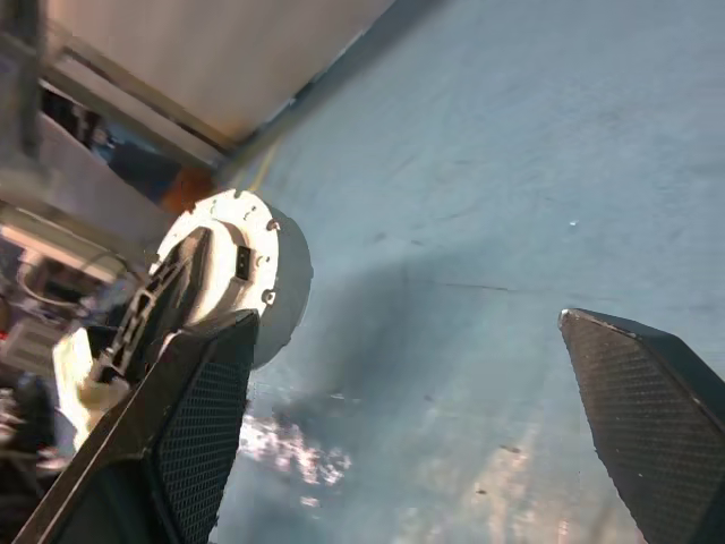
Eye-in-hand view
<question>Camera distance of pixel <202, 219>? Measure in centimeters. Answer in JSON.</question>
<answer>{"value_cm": 23.1}</answer>
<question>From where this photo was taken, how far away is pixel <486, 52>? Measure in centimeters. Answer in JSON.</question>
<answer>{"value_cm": 33.5}</answer>
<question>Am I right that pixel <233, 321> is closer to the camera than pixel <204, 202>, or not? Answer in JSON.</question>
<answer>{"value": true}</answer>
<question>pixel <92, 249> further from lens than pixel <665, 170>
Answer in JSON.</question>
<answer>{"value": true}</answer>
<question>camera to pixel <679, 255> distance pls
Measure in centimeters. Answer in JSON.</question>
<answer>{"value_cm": 15.8}</answer>
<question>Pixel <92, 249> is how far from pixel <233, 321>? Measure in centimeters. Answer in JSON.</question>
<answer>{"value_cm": 85.0}</answer>
